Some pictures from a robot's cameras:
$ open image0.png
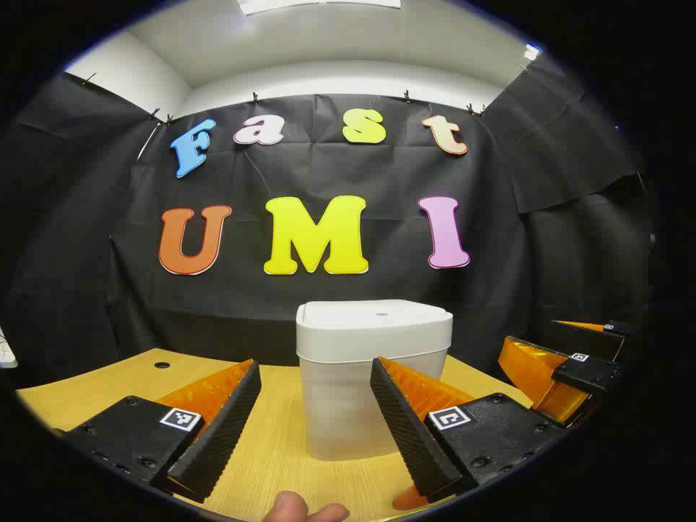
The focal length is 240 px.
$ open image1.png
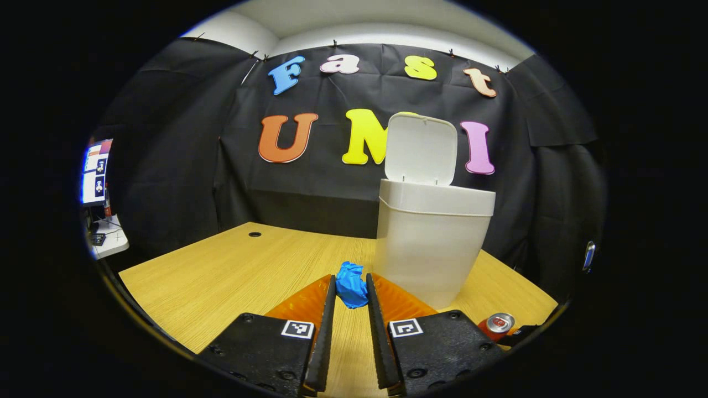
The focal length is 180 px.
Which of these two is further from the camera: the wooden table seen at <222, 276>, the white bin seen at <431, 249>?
wooden table
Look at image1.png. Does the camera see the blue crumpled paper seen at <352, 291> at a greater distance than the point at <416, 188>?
No
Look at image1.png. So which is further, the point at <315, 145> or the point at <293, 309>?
point at <315, 145>
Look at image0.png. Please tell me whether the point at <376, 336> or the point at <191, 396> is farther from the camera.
point at <376, 336>
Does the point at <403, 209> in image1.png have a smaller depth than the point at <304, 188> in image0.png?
Yes
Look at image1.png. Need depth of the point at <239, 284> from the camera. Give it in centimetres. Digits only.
28.9
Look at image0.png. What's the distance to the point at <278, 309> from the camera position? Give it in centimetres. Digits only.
66.7
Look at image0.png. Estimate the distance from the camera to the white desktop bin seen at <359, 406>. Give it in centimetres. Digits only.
22.2
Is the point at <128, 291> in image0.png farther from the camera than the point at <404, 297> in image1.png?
Yes
